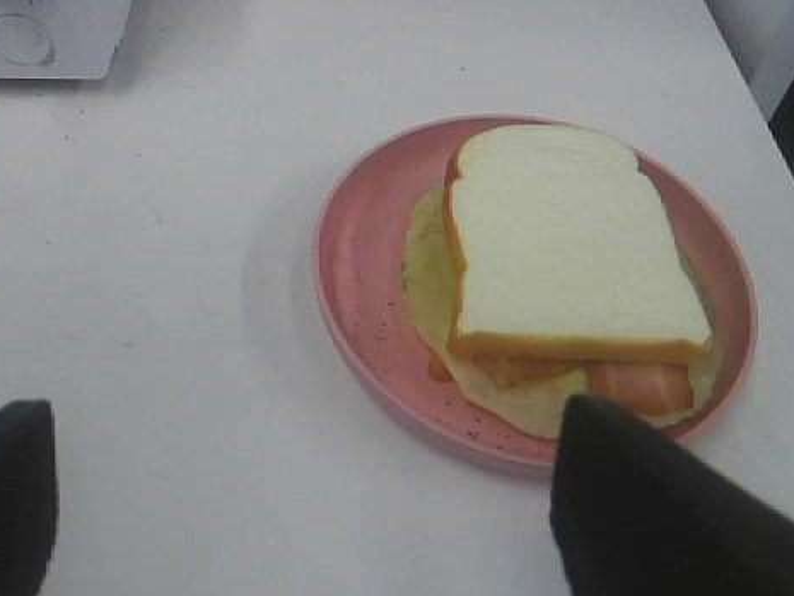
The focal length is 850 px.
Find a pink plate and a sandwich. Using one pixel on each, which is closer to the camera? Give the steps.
Pink plate: at (367, 210), depth ≈ 45.5 cm
Sandwich: at (554, 289), depth ≈ 37.5 cm
Compare the depths: 37.5 < 45.5
Closer: sandwich
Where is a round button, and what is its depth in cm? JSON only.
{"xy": [19, 40], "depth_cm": 49.7}
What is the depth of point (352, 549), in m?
0.351
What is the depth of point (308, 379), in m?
0.403
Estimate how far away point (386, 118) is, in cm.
52.4
